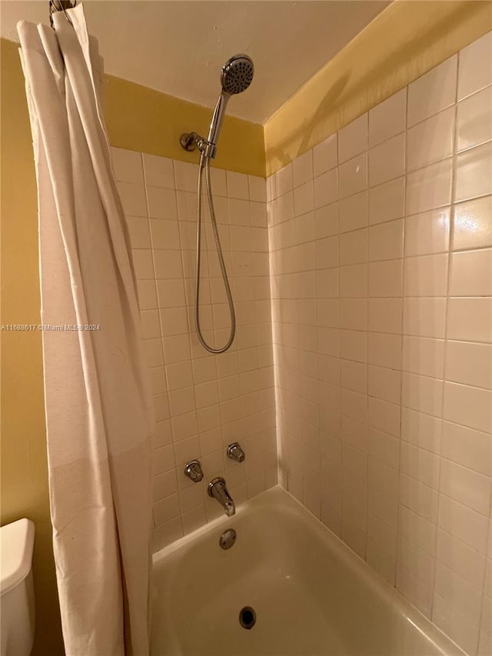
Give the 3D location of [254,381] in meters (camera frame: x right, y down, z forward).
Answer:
(0.04, 0.26, 1.33)

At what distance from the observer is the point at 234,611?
1.19m

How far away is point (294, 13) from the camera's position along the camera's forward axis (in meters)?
0.77

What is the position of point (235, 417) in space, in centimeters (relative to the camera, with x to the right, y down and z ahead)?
(-5, 42, 129)

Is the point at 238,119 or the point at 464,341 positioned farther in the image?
the point at 238,119

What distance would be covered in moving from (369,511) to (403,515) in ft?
0.45

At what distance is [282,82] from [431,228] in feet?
2.54

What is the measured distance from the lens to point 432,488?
0.81m

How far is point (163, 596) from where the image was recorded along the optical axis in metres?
1.01

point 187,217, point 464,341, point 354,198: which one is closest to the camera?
point 464,341

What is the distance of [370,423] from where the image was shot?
0.95 meters

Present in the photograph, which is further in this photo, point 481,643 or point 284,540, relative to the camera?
point 284,540

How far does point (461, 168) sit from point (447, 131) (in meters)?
0.10

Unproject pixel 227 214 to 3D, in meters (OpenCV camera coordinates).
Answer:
(-0.08, -0.49, 1.18)

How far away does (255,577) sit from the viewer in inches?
50.3

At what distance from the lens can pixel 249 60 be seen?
28.9 inches

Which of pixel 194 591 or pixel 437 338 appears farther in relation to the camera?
pixel 194 591

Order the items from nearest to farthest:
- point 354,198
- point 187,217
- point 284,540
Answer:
1. point 354,198
2. point 187,217
3. point 284,540

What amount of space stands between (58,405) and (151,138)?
0.95 meters

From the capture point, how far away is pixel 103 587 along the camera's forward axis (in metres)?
0.68

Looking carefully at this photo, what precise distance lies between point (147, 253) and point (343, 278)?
2.36 ft

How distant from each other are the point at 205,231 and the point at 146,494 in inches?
37.0

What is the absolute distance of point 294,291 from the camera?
120 cm
